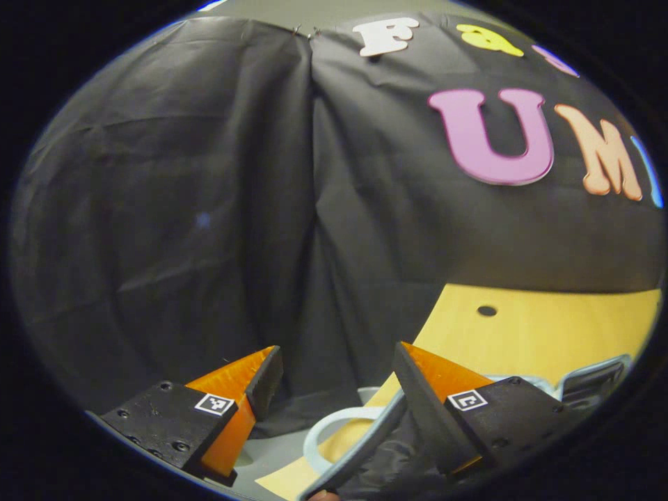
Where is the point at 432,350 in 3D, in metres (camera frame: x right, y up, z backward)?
(0.182, -0.208, -0.344)

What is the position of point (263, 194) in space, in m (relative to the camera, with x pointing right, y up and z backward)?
(-0.191, 0.173, -0.566)

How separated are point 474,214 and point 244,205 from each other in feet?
1.935

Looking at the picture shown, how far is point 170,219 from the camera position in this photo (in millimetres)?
415

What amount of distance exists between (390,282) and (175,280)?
600 millimetres

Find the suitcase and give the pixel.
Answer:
(589, 376)

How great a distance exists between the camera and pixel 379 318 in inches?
27.74

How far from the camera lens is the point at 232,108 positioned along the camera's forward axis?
1.522ft

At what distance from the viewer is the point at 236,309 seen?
0.539m

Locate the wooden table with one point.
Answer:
(537, 335)

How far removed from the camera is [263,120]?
52.3 cm

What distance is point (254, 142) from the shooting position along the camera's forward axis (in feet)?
1.720

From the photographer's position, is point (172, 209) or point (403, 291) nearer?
point (172, 209)

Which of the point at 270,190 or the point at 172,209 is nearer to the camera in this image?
the point at 172,209

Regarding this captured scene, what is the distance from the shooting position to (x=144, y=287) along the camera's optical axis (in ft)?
1.226

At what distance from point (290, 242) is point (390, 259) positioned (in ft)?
0.977

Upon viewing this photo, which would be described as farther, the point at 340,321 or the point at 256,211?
the point at 340,321

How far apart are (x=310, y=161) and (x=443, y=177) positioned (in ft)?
1.276

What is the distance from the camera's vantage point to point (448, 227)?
538 mm
